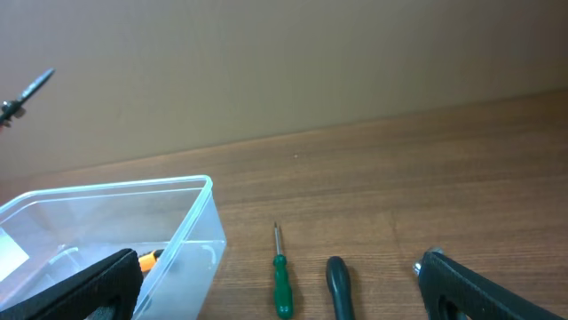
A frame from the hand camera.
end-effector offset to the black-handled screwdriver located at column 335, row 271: Right: 5.3 centimeters / down: 14.8 centimeters / forward: 14.1 centimeters
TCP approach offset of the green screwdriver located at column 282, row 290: 13.2 centimeters
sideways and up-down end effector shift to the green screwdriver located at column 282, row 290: Right: 0.0 centimeters / down: 16.3 centimeters
